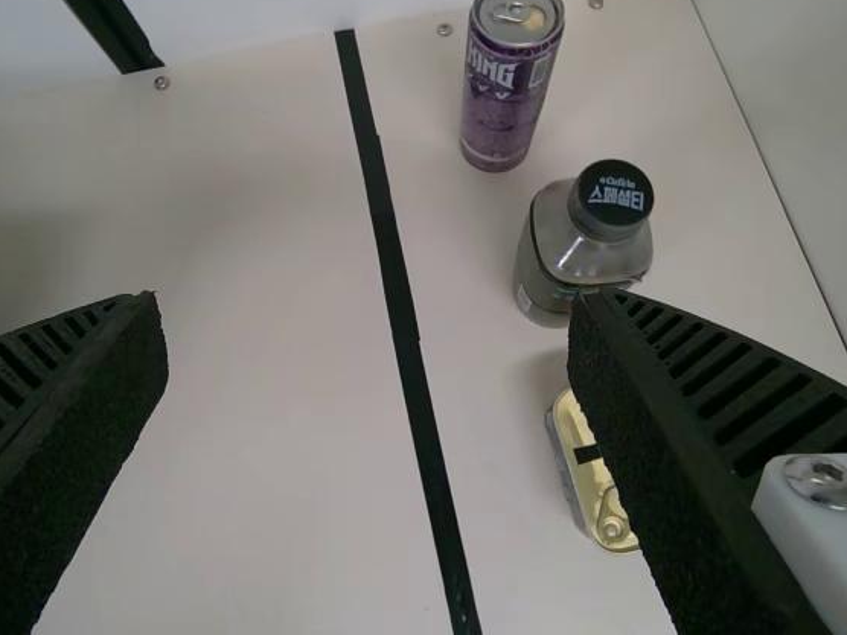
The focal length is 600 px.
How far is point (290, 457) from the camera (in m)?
0.420
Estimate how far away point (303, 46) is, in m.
0.536
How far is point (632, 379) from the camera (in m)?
0.086
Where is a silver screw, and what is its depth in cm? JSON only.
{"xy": [820, 478], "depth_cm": 6.1}
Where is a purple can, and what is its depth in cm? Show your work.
Position in the image: (518, 11)
Edge pixels: (466, 69), (549, 77)
Apparent size = √((549 − 466)² + (77 − 69)²) = 83 px
Real size ≈ 5.3 cm
Distance = focal length × real size / apparent size = 600 × 5.3 / 83 = 38.3 cm
